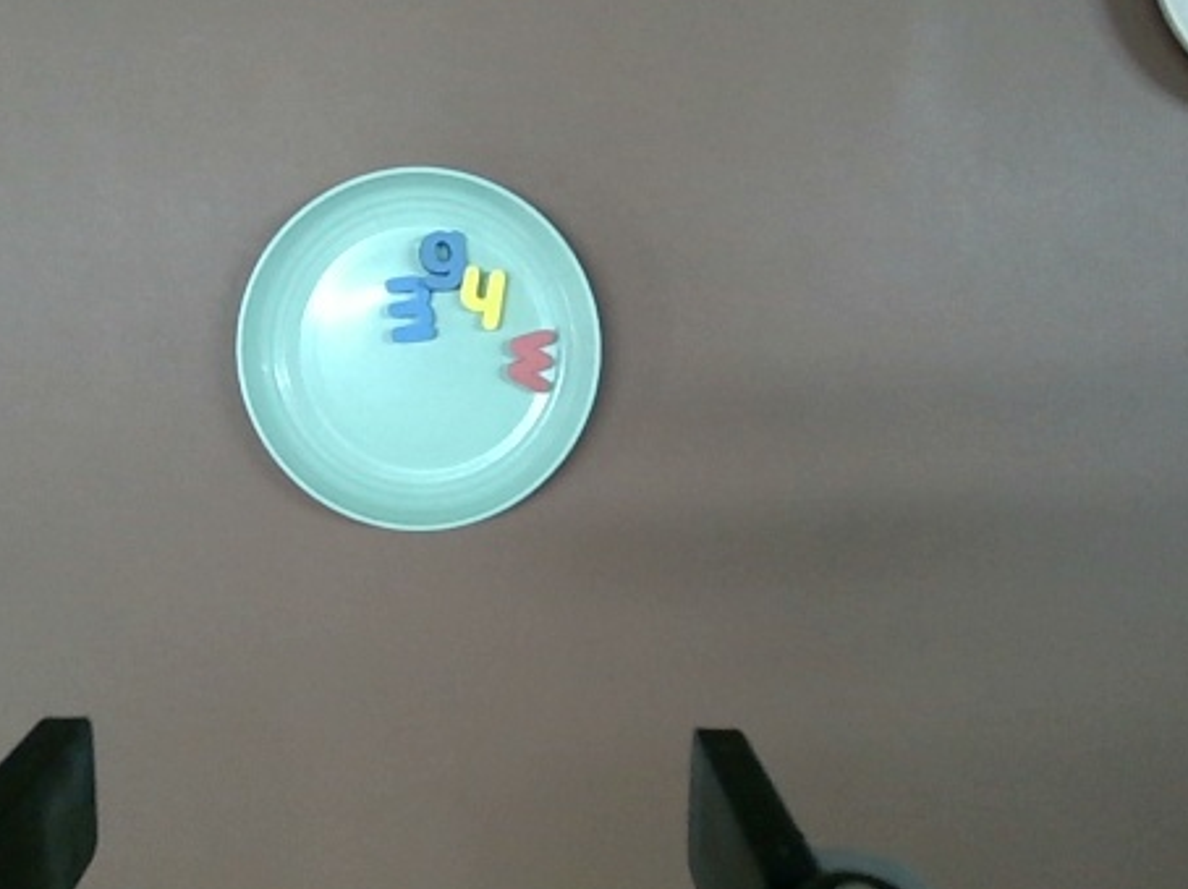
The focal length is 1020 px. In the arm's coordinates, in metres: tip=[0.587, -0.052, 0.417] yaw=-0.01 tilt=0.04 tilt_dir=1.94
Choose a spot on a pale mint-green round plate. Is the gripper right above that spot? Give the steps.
Pale mint-green round plate: pixel (406, 435)
Going straight down, the gripper lands at: (453, 468)
Gap right in the image: about -0.026 m
Gap up in the image: about 0.020 m
Image right, in the arm's axes = (cos(yaw), sin(yaw)) = (cos(-0.01), sin(-0.01)) = (1.000, -0.010)
Image up, in the arm's axes = (-sin(yaw), cos(yaw)) = (0.010, 1.000)
Move = gap right * image right + gap up * image up = -0.026 * (1.000, -0.010) + 0.020 * (0.010, 1.000) = (-0.026, 0.020) m
New position = tip + move = (0.587, -0.052) + (-0.026, 0.020) = (0.561, -0.032) m
Length of the move = sqrt((-0.026)^2 + 0.020^2) = 0.033 m
Lined up (within 0.02 m)? 0.033 >= 0.02, so no
